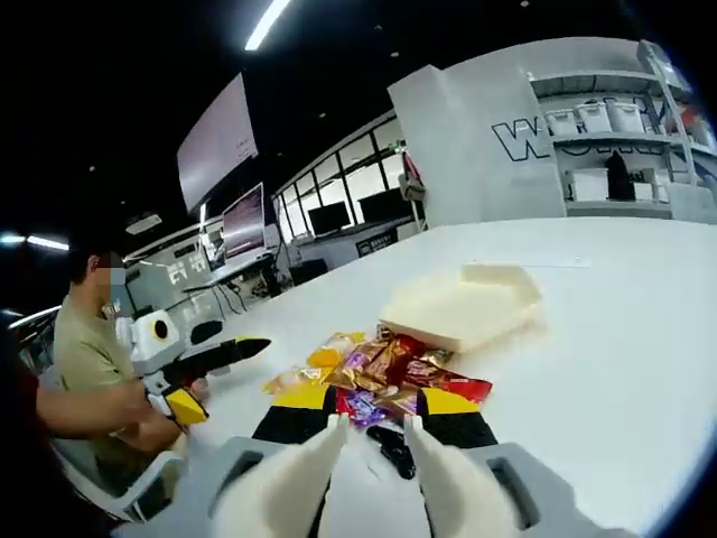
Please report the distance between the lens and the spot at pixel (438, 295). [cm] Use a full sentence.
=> The camera sees the spot at pixel (438, 295) at a depth of 36.9 cm.
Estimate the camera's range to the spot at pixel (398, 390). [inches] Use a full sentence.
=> From the lens, the spot at pixel (398, 390) is about 7.7 in away.
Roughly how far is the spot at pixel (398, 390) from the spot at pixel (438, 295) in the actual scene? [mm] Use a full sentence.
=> The actual distance between the spot at pixel (398, 390) and the spot at pixel (438, 295) is close to 207 mm.
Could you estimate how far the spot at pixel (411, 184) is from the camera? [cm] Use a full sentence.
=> From the viewpoint of this photo, the spot at pixel (411, 184) is 253.7 cm away.
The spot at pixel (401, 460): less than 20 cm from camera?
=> yep
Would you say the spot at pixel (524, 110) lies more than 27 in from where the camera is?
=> yep
